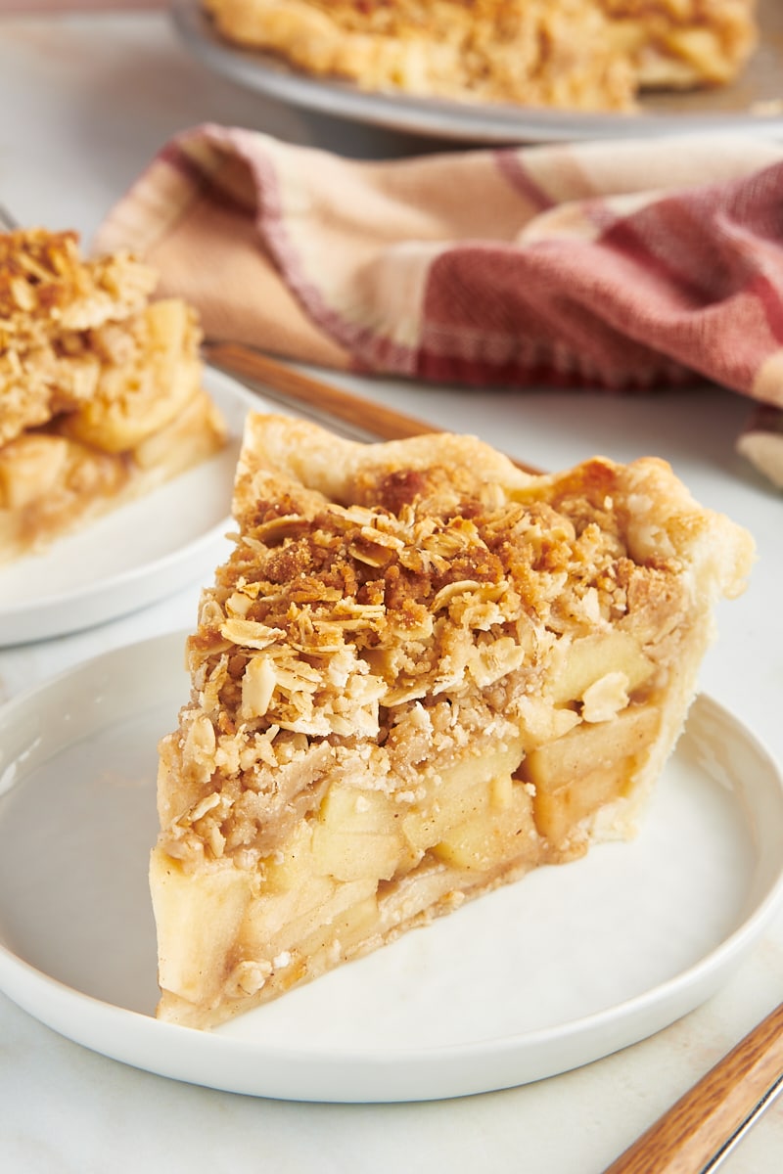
(1) How far does the camera sit from the wooden utensil handle near (321, 393)?
a) 396 mm b) 563 mm
Solution: b
(2) How far does the camera sit from the apple pie near (413, 697)?
a) 1050 mm b) 364 mm c) 618 mm d) 214 mm
Solution: b
(3) How far does the camera sit from the surface at (633, 845)?
a) 193 mm b) 395 mm c) 810 mm
Solution: b
(4) How far does the camera sit from the surface at (192, 269)?
a) 145 mm b) 303 mm c) 631 mm
Solution: c
(5) How far does the camera sit from the surface at (313, 1008)?
a) 1165 mm b) 360 mm c) 648 mm
Solution: b
(6) How far does the camera sit from the surface at (7, 250)?
a) 1174 mm b) 780 mm c) 518 mm d) 344 mm
Solution: c
